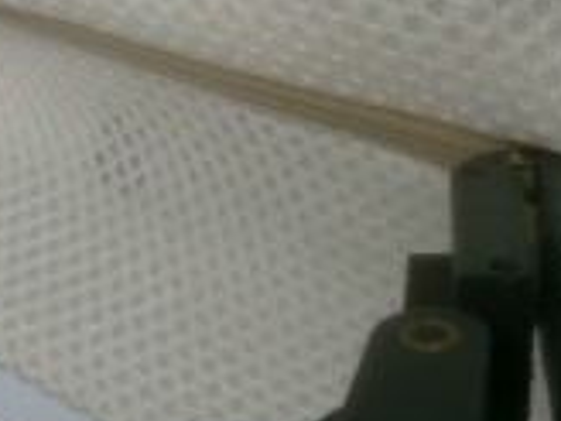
(1) Range to the spot at pixel (x=176, y=220) (centimeters)? Round it. Format: JSON
Solution: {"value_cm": 16}
(2) What's the 3D distance the spot at pixel (x=59, y=296) to the spot at pixel (x=230, y=227) (centimeters)? Round it. Format: JSON
Solution: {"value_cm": 4}
(3) For this image, is the spot at pixel (x=131, y=278) less than 40 cm away from the camera? Format: JSON
Solution: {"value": true}
(4) From where this photo was taken, how far away is the spot at pixel (x=299, y=196) (centimeters)? Round it. Format: JSON
Solution: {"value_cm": 14}
